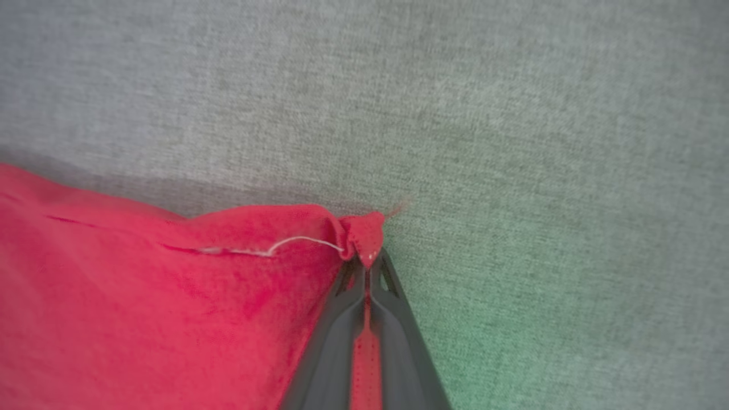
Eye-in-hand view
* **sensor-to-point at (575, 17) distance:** 0.087 m.
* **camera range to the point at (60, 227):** 0.091 m.
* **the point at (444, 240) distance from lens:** 0.093 m.
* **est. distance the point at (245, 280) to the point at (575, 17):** 0.136 m.
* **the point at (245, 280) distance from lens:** 0.089 m.
